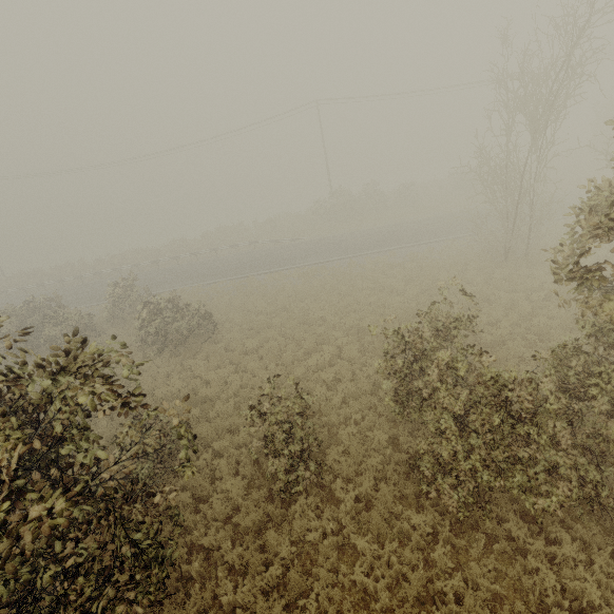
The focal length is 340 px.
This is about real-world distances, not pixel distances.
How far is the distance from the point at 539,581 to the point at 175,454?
389 inches

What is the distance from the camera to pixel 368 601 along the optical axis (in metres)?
6.88

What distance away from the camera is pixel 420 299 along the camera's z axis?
17086 mm

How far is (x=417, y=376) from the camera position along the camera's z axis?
9257 millimetres

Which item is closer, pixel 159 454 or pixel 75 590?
pixel 75 590

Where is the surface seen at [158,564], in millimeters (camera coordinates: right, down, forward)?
(-2647, 4608, 6271)

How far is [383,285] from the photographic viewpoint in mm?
19531

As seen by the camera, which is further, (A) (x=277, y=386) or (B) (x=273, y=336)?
(B) (x=273, y=336)

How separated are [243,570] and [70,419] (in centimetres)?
541

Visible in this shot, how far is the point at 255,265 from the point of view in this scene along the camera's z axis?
1098 inches

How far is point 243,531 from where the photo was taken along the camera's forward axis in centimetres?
868

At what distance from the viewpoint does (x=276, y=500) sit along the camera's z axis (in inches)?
347

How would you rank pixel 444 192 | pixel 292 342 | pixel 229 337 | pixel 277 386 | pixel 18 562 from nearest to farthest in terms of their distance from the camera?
pixel 18 562 < pixel 277 386 < pixel 292 342 < pixel 229 337 < pixel 444 192

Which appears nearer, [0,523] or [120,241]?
[0,523]

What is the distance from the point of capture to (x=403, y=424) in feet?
33.4

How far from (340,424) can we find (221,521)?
4.32 meters

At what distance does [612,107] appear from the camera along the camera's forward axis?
3407cm

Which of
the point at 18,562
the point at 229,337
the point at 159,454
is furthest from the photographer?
the point at 229,337
